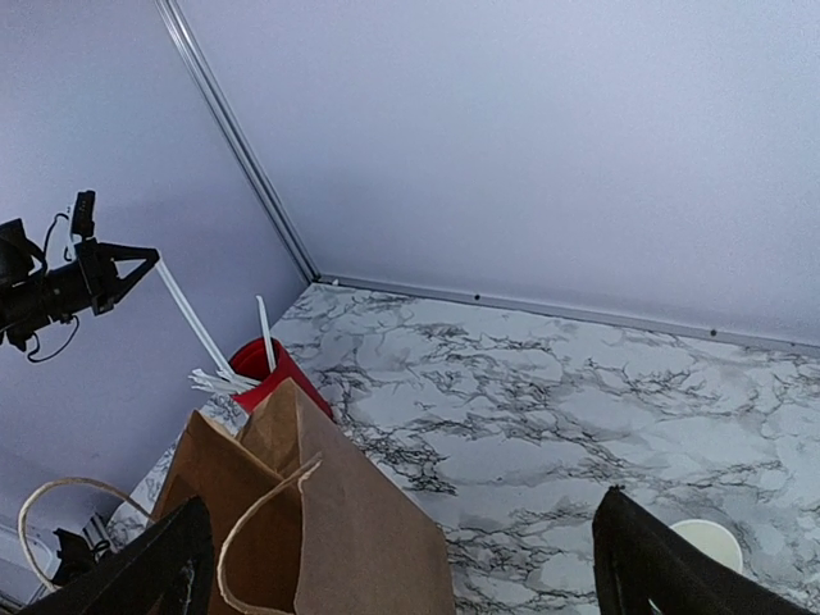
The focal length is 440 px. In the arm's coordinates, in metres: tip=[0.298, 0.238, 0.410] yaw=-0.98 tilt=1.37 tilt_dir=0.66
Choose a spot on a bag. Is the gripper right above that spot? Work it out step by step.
Bag: pixel (328, 541)
Spot straight below the gripper: below the picture
Offset right in the picture ≈ -0.085 m
Offset up in the picture ≈ 0.050 m
Picture right, in the arm's axes = (cos(yaw), sin(yaw)) = (cos(-0.98), sin(-0.98)) = (0.557, -0.830)
Picture up, in the arm's axes = (-sin(yaw), cos(yaw)) = (0.830, 0.557)
Move = offset right · picture right + offset up · picture up = -0.085 · (0.557, -0.830) + 0.050 · (0.830, 0.557) = (-0.006, 0.098) m
New position = tip + move = (0.298, 0.238) + (-0.006, 0.098) = (0.292, 0.336) m
Length of the move = √((-0.006)² + 0.098²) = 0.098 m
Lined up (within 0.02 m)? 0.098 ≥ 0.02, so no
